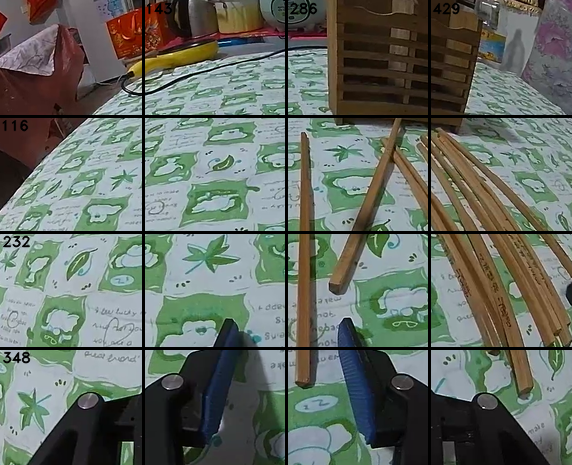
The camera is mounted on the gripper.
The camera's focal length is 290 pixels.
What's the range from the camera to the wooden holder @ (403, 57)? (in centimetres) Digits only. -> 21.6
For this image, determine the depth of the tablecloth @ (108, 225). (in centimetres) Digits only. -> 17.7
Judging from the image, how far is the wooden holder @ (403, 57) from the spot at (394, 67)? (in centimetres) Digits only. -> 1.4
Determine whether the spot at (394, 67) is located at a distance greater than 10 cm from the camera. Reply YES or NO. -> YES.
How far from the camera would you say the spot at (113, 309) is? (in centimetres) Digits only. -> 13.0
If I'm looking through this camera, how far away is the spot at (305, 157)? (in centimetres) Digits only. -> 21.9
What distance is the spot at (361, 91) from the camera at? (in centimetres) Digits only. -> 24.4
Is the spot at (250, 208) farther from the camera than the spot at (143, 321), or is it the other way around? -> spot at (250, 208)
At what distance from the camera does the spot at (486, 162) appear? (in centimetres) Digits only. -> 22.1
